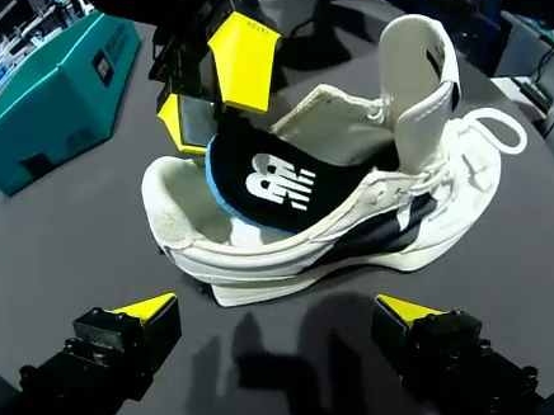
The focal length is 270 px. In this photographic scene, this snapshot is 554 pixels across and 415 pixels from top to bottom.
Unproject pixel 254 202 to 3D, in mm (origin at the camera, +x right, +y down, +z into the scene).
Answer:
(-11, -2, 130)

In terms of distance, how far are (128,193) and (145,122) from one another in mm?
118

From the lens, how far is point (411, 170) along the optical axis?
0.415 ft

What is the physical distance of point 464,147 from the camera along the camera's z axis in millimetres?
164

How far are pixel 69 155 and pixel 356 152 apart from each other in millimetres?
409

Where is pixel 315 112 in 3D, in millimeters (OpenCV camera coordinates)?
(23, -57, 153)

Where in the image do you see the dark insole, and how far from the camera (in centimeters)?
(266, 184), 13.7 centimeters

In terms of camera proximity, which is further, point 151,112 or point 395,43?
point 151,112

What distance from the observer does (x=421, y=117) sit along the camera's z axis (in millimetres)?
88

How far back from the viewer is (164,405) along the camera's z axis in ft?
0.55

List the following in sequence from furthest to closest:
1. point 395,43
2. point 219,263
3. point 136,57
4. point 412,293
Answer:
point 136,57
point 412,293
point 219,263
point 395,43

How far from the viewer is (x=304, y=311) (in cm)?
19.7

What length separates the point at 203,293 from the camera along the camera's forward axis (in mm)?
214

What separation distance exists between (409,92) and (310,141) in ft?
0.23

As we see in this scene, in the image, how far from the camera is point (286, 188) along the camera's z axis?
0.14m

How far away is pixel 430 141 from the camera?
0.10 metres

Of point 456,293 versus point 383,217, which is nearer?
point 383,217

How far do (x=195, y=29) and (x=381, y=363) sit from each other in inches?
10.44
